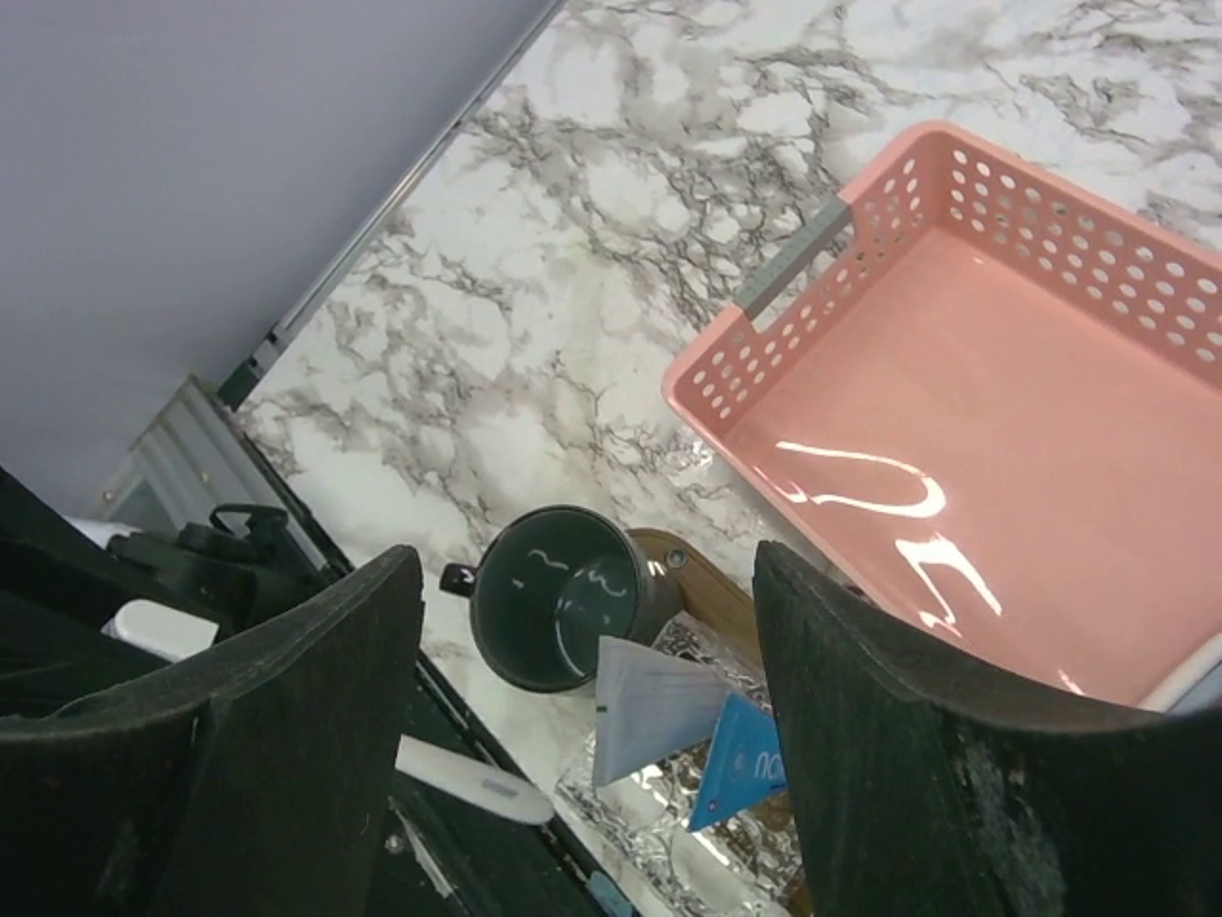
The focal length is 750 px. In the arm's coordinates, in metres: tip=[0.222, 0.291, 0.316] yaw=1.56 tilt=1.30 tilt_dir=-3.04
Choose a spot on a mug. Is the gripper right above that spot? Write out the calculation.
Mug: pixel (562, 581)
Going straight down, the gripper lands at: (820, 701)
Gap right in the picture ≈ -0.134 m
Gap up in the picture ≈ 0.070 m
Picture right, in the arm's axes = (cos(yaw), sin(yaw)) = (cos(1.56), sin(1.56)) = (0.011, 1.000)
Picture up, in the arm's axes = (-sin(yaw), cos(yaw)) = (-1.000, 0.011)
Move = gap right × picture right + gap up × picture up = -0.134 × (0.011, 1.000) + 0.070 × (-1.000, 0.011) = (-0.071, -0.133) m
New position = tip + move = (0.222, 0.291) + (-0.071, -0.133) = (0.151, 0.158) m
Distance to move = √((-0.071)² + (-0.133)²) = 0.151 m
Lined up (within 0.02 m)? 0.151 ≥ 0.02, so no
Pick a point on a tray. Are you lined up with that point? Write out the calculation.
Tray: pixel (978, 411)
Going straight down, the gripper lands at: (820, 701)
Gap right in the picture ≈ 0.105 m
Gap up in the picture ≈ 0.149 m
Picture right, in the arm's axes = (cos(yaw), sin(yaw)) = (cos(1.56), sin(1.56)) = (0.011, 1.000)
Picture up, in the arm's axes = (-sin(yaw), cos(yaw)) = (-1.000, 0.011)
Move = gap right × picture right + gap up × picture up = 0.105 × (0.011, 1.000) + 0.149 × (-1.000, 0.011) = (-0.148, 0.107) m
New position = tip + move = (0.222, 0.291) + (-0.148, 0.107) = (0.074, 0.398) m
Distance to move = √((-0.148)² + 0.107²) = 0.183 m
Lined up (within 0.02 m)? 0.183 ≥ 0.02, so no
